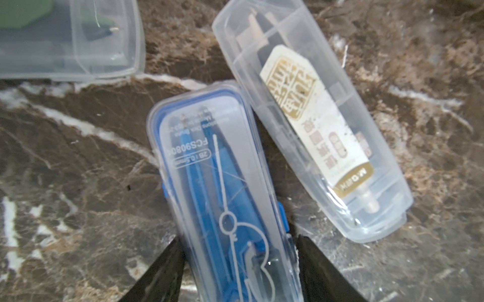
What's the distance between the gripper's fingertips and the gold label seen at column 314, row 130? A rough figure will do.
Answer: 7 centimetres
